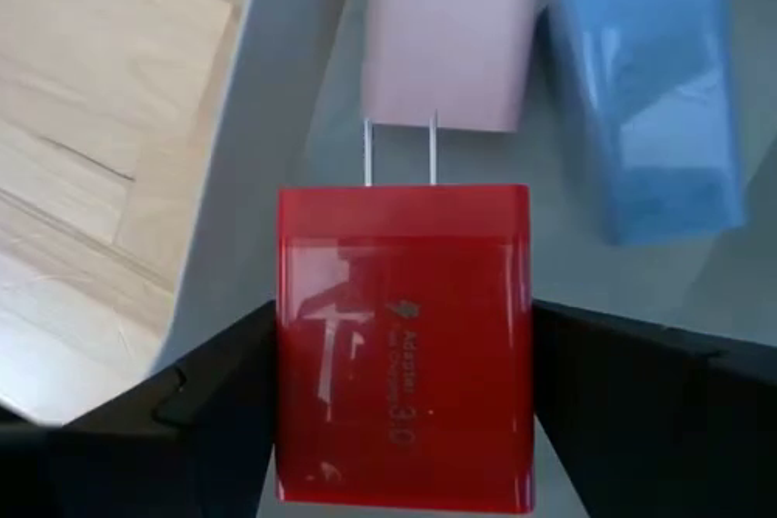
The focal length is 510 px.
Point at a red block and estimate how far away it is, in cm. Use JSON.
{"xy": [404, 348], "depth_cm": 8.6}
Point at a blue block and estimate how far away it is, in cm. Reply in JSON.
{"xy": [639, 107], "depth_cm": 10.0}
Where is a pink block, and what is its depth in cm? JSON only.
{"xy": [450, 37], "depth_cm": 11.8}
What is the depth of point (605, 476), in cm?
7.4
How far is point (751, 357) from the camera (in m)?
0.058
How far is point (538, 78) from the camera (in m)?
0.144
